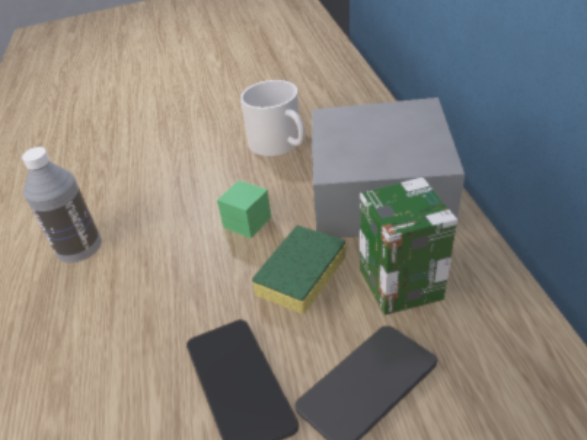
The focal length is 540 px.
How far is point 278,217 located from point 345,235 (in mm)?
104

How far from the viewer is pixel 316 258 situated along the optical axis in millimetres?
660

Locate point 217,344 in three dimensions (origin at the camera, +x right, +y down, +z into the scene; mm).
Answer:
(-86, 141, 598)

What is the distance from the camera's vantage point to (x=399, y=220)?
56.1cm

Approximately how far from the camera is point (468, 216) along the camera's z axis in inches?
29.14

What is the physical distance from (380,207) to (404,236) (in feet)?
0.148

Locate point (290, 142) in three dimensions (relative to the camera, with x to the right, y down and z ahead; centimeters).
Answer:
(-0.6, -12.4, 87.9)

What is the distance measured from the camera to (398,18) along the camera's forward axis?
53.77 inches

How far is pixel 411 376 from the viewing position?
551mm

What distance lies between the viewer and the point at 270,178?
33.29 inches

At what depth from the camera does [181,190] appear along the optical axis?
84.4cm

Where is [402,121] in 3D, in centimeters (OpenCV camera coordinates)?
(14.4, -13.1, 75.9)

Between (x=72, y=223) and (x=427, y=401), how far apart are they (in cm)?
49.0

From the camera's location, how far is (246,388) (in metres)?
0.552

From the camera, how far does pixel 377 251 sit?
58.9 cm

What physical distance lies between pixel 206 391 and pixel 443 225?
0.296 meters
